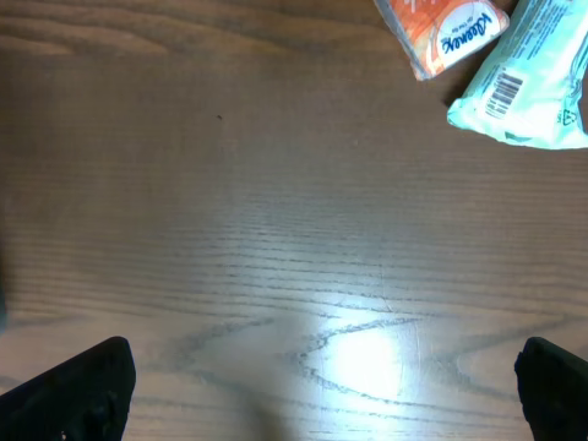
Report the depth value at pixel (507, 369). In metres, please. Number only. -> 0.286
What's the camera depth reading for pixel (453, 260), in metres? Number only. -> 0.269
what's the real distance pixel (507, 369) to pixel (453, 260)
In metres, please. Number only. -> 0.099
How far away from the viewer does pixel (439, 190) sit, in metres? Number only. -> 0.259
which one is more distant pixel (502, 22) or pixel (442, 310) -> pixel (442, 310)
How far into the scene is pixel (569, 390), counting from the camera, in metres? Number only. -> 0.069
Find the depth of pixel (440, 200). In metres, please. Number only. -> 0.260
